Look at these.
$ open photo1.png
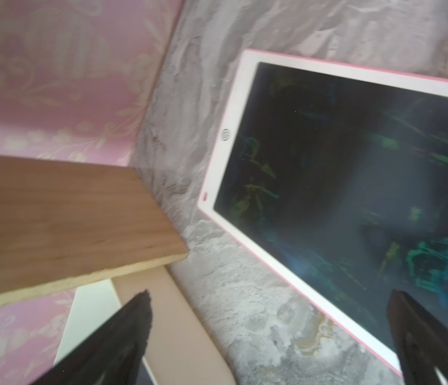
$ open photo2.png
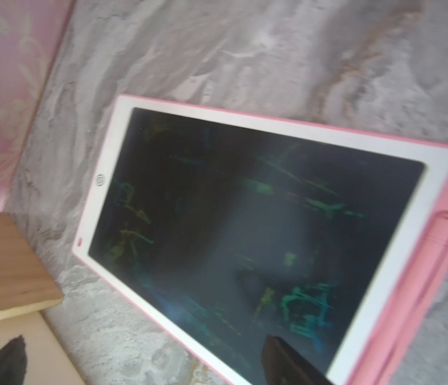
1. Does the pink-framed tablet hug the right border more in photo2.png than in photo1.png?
no
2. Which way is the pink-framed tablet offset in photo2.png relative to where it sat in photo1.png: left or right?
left
